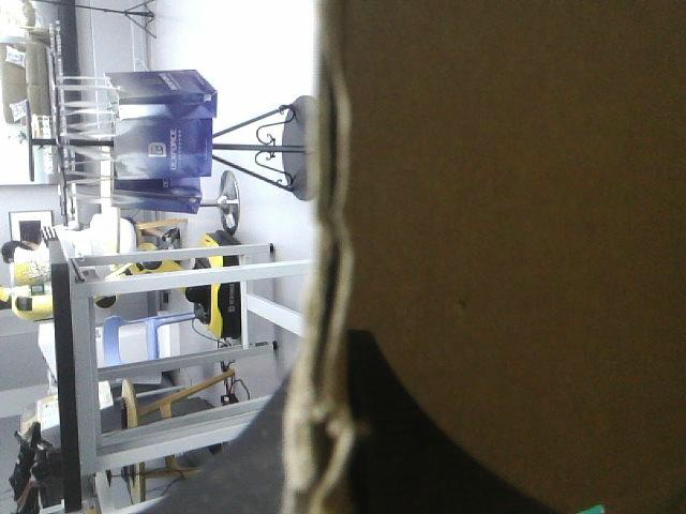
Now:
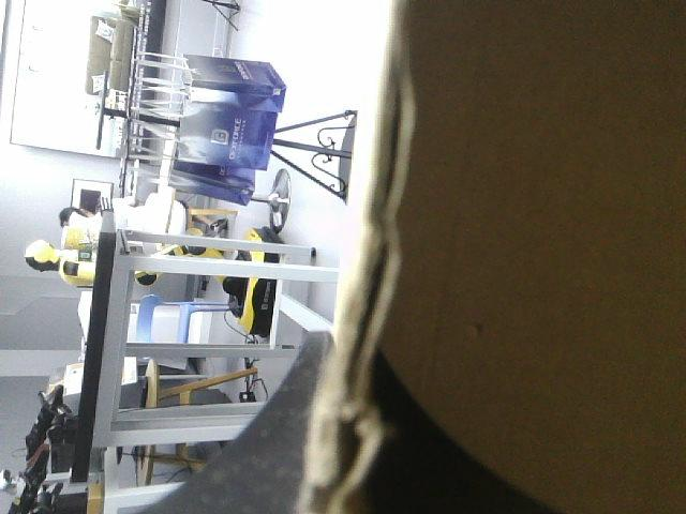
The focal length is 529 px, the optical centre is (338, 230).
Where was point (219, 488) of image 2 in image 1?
on the gripper
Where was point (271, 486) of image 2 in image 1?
on the gripper
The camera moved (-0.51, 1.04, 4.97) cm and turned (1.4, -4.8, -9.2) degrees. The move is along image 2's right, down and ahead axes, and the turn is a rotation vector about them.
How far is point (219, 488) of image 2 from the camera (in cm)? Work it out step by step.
In image 1: it moves with the camera, so can't triangulate
Depth ≈ 6.2 cm
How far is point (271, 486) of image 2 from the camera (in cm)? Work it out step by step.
In image 1: it moves with the camera, so can't triangulate
Depth ≈ 6.3 cm
